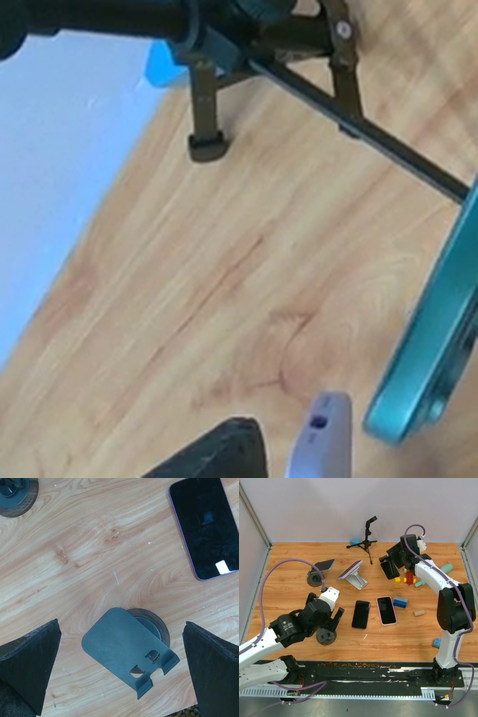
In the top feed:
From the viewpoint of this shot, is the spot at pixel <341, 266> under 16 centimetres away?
No.

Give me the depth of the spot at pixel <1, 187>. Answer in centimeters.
54.4 centimetres.

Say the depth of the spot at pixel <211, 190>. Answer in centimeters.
47.4 centimetres.

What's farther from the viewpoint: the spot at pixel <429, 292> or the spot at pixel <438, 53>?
The spot at pixel <438, 53>.

